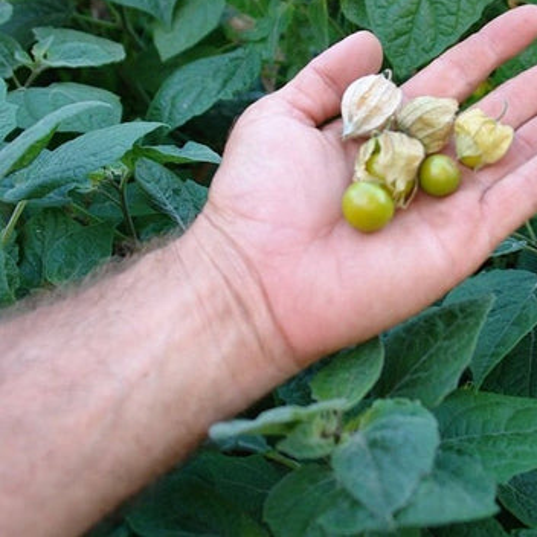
Query: How much distance separates the camera from the dried husk near (x=391, y=163)?
Result: 61.4 centimeters
Query: what is distance between the surface at (x=311, y=165) and the dried husk near (x=391, y=163)
Result: 3.5 centimeters
Query: 100 centimeters: is the surface at (x=307, y=275) farther than that from the camera?
Result: nope
Query: what depth is the surface at (x=258, y=147) at
Result: 61.8 centimeters
Query: how far apart the surface at (x=307, y=275) and the surface at (x=177, y=211)
Result: 11.4 centimeters
Query: Determine whether the surface at (x=177, y=211) is positioned at a distance of less than 90 centimeters from the camera.
Result: yep
Query: How far is the surface at (x=311, y=165) from me, looking through this camera?
Result: 62.3 centimeters
